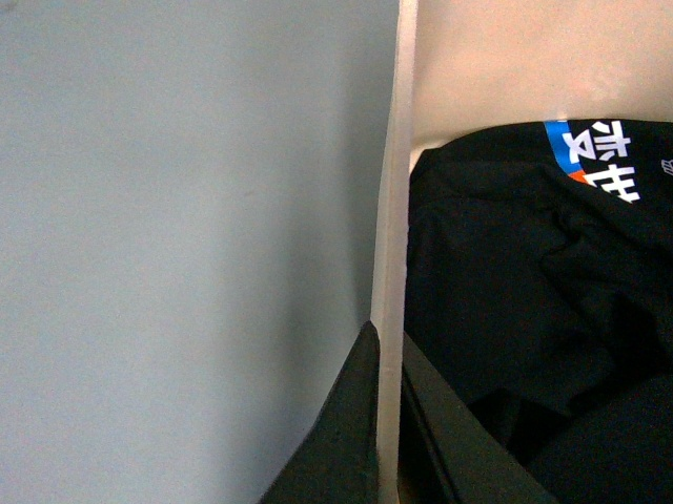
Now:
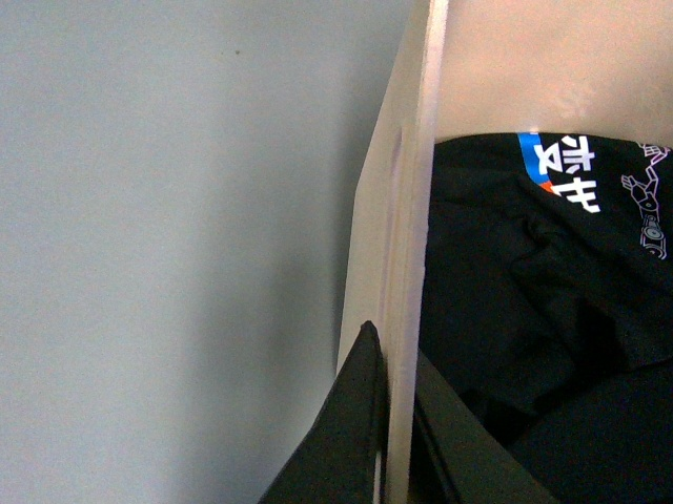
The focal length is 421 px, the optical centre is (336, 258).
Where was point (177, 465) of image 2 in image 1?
out of view
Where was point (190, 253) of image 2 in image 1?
[217, 410]
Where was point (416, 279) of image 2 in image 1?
moved
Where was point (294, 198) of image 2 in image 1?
[315, 348]
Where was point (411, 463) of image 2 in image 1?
on the gripper
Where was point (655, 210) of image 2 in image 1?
out of view
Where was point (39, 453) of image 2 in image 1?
out of view
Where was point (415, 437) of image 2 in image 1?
on the gripper
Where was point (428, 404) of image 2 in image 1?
on the gripper
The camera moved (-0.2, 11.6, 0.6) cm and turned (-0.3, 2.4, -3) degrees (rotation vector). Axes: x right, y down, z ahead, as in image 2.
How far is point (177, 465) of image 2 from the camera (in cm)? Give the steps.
Same point in image 1: out of view, so can't triangulate
Depth by eye: about 28.5 cm
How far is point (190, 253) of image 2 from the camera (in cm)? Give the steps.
Same point in image 1: (217, 410)
Lens distortion: small
With the camera's turn undone = (217, 410) rotated by (0.3, -2.4, 3) degrees = (190, 403)
Parallax in y = 403 - 253 = 150 px
Pixels from centre = 403 - 258 = 145 px
Depth = (focal length * move down - pixels from centre * move ahead) / parallax = (421 * 11.6 - 145 * 0.6) / 150 = (4883.6 - 87) / 150 = 4796.6 / 150 = 32.0 cm
